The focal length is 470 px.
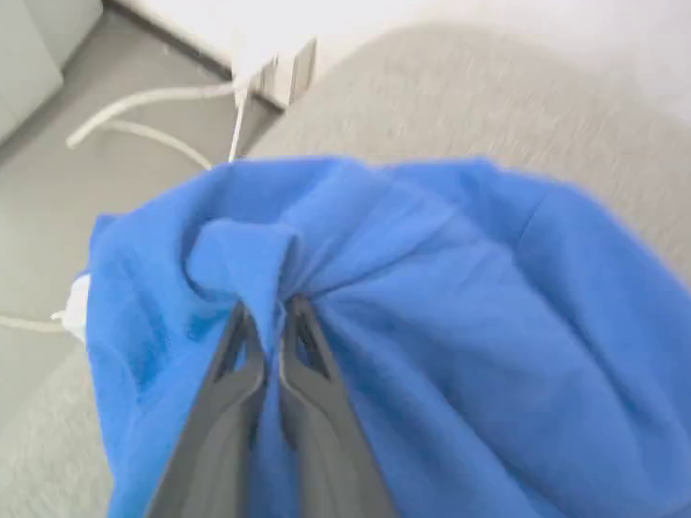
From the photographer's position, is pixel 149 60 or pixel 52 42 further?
pixel 149 60

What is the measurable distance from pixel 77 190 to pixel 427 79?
583 mm

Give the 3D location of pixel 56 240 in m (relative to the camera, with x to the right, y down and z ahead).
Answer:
(-0.410, -0.025, 0.623)

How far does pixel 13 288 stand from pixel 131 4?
0.445 meters

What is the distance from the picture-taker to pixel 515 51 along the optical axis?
398 mm

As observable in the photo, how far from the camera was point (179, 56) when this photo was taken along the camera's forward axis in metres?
0.707

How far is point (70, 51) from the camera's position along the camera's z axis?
0.608 m

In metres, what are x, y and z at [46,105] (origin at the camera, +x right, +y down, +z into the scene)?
(-0.462, -0.238, 0.668)

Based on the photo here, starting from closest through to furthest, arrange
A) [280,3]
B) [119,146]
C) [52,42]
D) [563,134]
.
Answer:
[563,134] < [280,3] < [52,42] < [119,146]

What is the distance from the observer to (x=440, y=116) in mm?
294

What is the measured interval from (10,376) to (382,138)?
21.83 inches

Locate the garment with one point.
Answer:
(443, 310)

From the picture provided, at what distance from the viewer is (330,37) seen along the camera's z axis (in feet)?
1.623

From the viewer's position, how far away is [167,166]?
2.233ft

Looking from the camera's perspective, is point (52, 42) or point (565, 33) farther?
point (52, 42)

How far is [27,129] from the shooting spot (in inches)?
26.49

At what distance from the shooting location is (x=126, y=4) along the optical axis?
0.649 metres
